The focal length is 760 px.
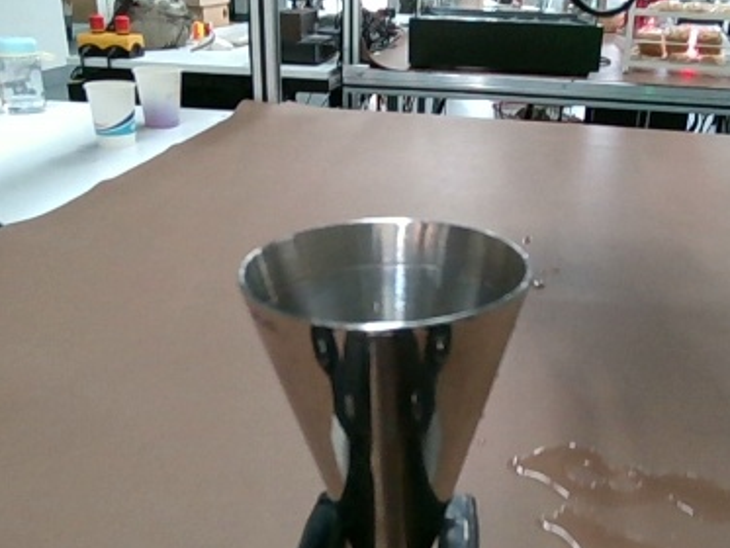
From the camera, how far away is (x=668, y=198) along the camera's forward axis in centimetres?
86.9

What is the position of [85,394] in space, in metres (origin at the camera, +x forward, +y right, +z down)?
(0.469, -0.165, 0.072)

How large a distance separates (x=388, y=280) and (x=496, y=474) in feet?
0.910

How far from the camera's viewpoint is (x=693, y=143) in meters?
1.150

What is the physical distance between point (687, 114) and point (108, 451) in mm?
1721

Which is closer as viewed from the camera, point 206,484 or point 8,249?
point 206,484

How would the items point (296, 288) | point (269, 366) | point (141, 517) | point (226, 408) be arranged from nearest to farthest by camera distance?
point (296, 288) → point (141, 517) → point (226, 408) → point (269, 366)

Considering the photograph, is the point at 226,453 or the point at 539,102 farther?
the point at 539,102

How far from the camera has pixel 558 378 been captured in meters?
0.481

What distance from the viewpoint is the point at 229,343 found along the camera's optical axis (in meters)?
0.530

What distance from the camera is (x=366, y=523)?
0.129m

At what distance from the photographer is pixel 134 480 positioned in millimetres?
392

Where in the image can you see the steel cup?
(386, 314)

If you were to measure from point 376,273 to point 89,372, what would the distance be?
0.398 meters

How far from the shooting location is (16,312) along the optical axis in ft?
1.896

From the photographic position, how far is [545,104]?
5.945 feet

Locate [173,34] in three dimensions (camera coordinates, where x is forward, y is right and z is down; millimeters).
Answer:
(2208, -537, -678)

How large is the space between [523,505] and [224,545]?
142mm
